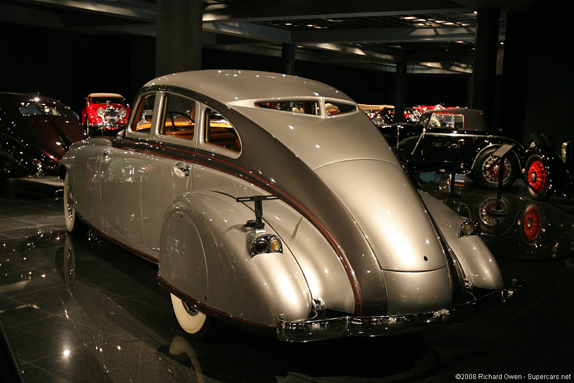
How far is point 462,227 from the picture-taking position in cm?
369

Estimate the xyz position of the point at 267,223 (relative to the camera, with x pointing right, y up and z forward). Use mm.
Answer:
(-118, -196, 3211)

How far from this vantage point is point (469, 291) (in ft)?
11.0

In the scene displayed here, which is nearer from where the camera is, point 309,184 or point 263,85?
point 309,184

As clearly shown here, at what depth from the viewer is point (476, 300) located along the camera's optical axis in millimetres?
3062

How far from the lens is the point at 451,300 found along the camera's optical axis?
3.06 meters

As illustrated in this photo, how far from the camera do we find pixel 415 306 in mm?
2930

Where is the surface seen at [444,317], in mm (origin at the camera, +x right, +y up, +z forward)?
(867, -692, 2891)

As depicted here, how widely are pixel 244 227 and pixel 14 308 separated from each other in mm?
2056

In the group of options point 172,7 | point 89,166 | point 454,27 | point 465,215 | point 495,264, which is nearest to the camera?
point 495,264

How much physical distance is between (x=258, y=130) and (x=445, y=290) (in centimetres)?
153

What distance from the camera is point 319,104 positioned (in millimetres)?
3766

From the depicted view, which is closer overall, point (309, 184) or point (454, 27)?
point (309, 184)

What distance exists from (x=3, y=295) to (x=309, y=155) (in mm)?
2703

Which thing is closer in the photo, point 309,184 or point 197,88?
point 309,184

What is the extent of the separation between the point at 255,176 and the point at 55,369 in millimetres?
1632

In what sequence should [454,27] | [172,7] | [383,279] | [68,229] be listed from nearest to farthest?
[383,279]
[68,229]
[172,7]
[454,27]

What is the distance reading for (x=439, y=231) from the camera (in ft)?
10.8

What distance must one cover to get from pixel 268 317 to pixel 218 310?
0.38 m

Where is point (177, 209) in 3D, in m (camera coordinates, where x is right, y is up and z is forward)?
(-0.69, -0.11, 3.33)

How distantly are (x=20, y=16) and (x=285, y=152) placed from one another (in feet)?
67.2

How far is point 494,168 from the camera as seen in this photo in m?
10.5

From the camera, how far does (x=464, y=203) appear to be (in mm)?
8773
